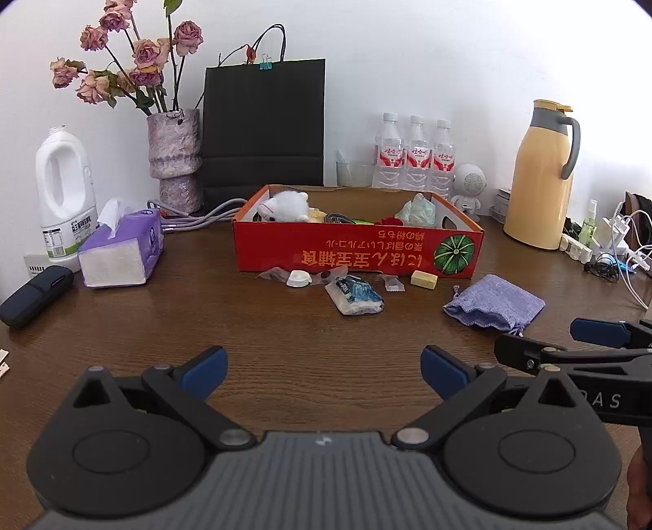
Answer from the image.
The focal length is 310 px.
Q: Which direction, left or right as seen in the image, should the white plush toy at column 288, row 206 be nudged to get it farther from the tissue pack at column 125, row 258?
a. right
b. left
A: a. right
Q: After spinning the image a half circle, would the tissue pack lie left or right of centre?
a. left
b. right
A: b. right
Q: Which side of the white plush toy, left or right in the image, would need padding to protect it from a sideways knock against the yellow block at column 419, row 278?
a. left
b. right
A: b. right
